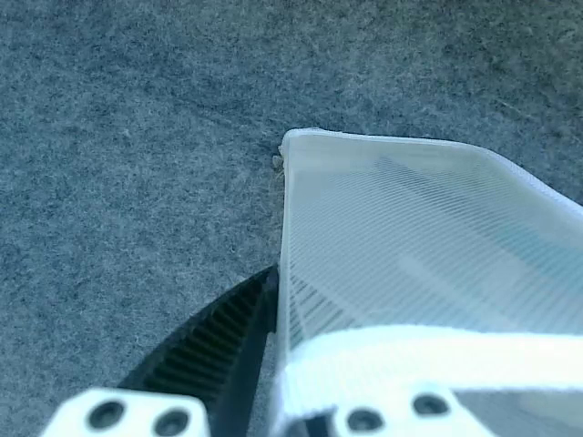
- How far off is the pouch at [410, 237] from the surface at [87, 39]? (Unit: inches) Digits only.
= 8.6
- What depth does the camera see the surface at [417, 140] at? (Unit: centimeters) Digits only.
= 24.1
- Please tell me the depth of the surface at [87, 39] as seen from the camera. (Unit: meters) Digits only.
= 0.242
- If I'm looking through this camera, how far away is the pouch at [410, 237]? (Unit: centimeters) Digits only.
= 22.3
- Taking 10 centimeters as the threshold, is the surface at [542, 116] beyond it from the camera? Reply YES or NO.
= YES
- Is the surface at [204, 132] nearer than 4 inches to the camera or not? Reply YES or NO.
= NO
